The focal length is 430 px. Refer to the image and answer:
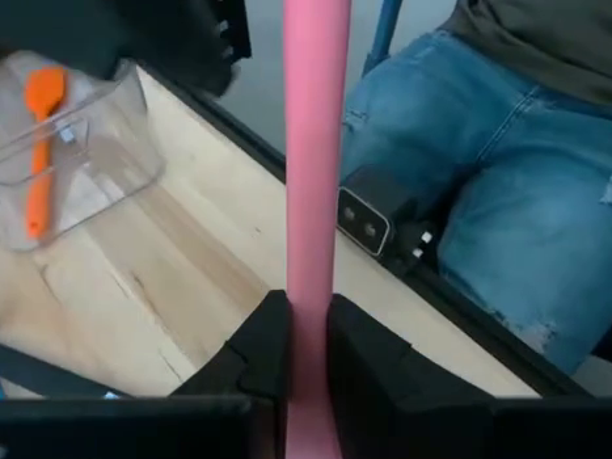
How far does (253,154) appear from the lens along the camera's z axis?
1.166 ft

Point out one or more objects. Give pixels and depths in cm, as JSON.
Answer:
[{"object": "orange spatula", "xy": [41, 144], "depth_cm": 24.7}, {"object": "pink utensil", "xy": [311, 152], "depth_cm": 8.5}]

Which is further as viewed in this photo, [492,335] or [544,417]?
[492,335]

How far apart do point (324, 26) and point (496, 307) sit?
0.433 meters

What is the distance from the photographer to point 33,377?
0.255 metres

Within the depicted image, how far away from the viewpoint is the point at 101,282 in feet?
0.982

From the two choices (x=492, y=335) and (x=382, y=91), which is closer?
(x=492, y=335)

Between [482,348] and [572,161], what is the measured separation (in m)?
0.339

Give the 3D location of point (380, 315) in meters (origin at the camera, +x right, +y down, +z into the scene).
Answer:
(0.049, 0.057, 0.286)

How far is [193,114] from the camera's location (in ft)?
1.249

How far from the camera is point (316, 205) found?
3.49 inches

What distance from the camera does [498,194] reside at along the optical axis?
54.1 centimetres

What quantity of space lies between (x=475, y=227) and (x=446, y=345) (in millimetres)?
296

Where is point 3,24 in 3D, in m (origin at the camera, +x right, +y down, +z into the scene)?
(-0.075, -0.051, 0.098)

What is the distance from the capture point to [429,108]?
578mm

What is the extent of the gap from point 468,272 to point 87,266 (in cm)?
39.9

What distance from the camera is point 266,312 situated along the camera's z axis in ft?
0.299

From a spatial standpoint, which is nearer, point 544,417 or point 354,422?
point 544,417
